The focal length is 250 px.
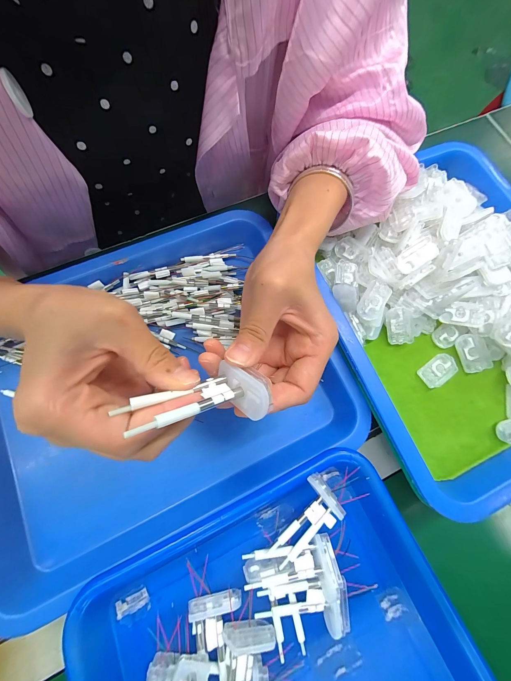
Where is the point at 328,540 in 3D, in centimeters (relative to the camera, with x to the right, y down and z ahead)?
(5.5, 15.2, 19.3)

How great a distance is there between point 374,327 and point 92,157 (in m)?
0.274

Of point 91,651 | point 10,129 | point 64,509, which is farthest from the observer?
point 64,509

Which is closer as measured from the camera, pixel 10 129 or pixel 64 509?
pixel 10 129

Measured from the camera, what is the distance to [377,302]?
23.1 centimetres

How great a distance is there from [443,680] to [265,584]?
0.149 meters

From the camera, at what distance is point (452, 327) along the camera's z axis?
260 millimetres

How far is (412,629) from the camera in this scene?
193 millimetres

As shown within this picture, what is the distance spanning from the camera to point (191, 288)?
0.885 feet

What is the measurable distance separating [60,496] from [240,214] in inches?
12.54

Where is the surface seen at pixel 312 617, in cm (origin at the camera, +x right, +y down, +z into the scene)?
(4.3, 21.2, 19.5)

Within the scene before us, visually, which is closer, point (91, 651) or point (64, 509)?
point (91, 651)

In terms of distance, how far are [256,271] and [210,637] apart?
25.3cm

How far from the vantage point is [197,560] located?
203mm

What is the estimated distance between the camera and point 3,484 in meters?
0.214

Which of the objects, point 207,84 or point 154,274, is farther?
point 154,274

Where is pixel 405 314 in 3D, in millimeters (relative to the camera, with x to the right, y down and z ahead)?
(142, -24, 240)

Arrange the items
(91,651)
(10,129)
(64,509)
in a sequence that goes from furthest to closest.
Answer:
(64,509) > (91,651) > (10,129)

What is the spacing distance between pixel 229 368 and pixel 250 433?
142mm

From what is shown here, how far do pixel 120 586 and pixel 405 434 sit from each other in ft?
0.830

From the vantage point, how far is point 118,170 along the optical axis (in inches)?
8.26

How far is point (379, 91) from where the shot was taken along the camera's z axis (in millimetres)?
207

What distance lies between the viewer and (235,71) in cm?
18.0
